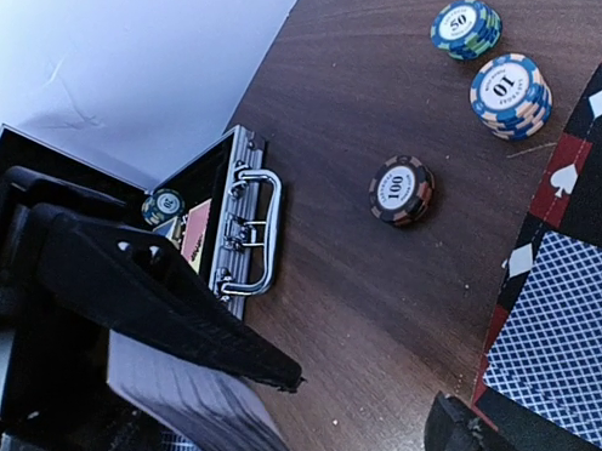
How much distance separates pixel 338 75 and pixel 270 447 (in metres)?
0.30

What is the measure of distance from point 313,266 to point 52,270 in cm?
19.4

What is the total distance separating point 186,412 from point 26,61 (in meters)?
0.48

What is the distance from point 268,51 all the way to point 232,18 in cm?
7.2

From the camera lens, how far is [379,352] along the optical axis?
211 millimetres

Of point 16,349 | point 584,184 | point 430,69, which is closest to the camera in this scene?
point 16,349

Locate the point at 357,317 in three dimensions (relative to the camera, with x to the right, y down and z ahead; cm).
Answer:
(3.2, 5.2, 23.1)

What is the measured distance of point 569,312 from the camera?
0.14 metres

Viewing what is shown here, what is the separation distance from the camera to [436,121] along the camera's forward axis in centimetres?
23.0

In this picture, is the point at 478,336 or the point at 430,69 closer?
the point at 478,336

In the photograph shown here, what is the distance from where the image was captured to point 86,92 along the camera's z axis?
0.43 m

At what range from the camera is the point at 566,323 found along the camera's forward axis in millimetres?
139

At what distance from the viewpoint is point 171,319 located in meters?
0.10

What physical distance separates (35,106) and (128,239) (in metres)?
0.42

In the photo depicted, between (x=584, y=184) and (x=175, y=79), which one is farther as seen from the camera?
(x=175, y=79)

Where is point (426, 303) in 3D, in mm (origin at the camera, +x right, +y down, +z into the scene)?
(63, 40, 199)

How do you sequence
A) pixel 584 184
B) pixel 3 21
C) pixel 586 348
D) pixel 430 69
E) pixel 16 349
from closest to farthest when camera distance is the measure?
1. pixel 16 349
2. pixel 586 348
3. pixel 584 184
4. pixel 430 69
5. pixel 3 21

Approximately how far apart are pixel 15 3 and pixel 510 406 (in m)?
0.56

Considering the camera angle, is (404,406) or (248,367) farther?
(404,406)

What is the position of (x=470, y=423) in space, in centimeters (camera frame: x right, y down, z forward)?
(3.6, 4.3, 7.7)

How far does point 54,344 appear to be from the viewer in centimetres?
11.2

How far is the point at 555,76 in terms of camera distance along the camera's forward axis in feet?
0.57

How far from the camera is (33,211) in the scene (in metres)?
0.10
